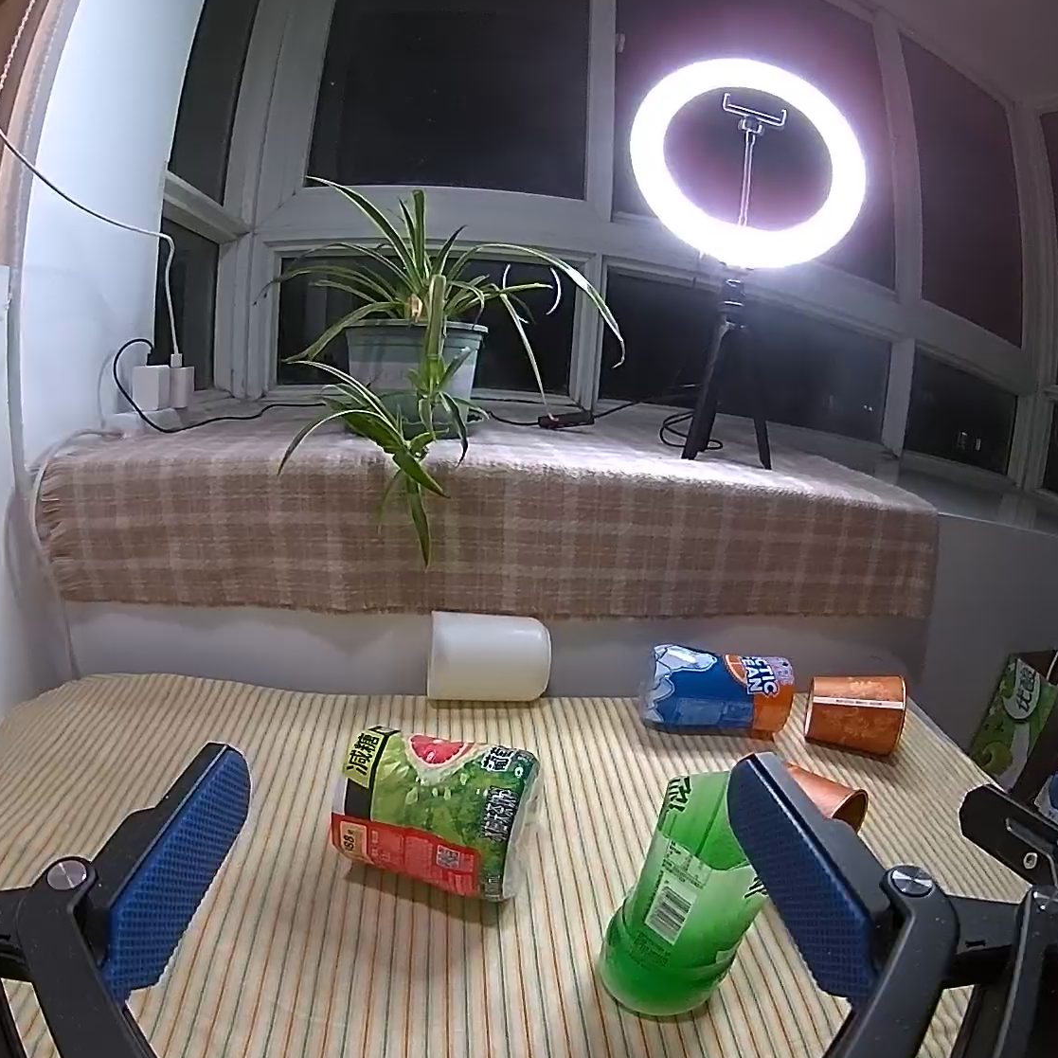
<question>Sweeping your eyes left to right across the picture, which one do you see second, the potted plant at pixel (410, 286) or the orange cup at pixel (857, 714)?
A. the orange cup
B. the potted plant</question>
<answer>A.</answer>
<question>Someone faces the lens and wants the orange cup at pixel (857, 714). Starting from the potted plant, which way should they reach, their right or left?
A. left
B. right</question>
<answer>A.</answer>
